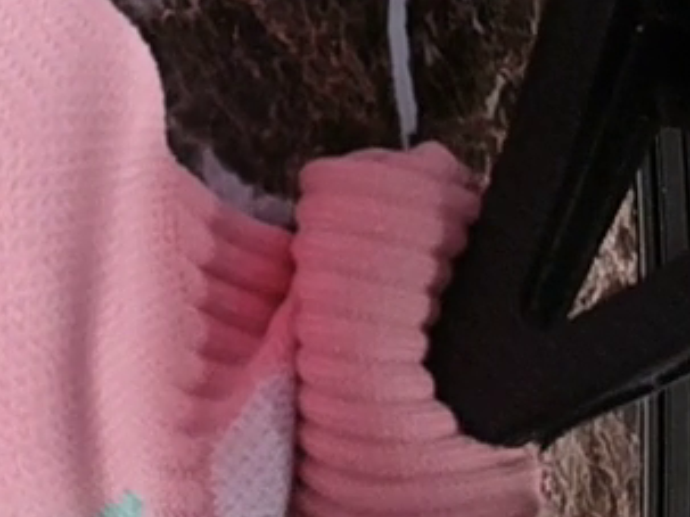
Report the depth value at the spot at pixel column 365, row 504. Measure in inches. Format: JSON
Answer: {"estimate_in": 3.5}
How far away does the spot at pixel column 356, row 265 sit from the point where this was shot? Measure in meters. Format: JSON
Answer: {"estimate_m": 0.091}
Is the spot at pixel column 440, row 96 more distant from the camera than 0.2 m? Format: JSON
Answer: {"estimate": false}
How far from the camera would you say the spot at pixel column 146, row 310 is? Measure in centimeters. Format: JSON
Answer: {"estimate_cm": 8.0}
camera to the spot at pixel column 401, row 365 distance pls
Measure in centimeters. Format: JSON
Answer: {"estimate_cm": 8.9}
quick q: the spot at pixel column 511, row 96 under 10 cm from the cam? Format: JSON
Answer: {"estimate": false}
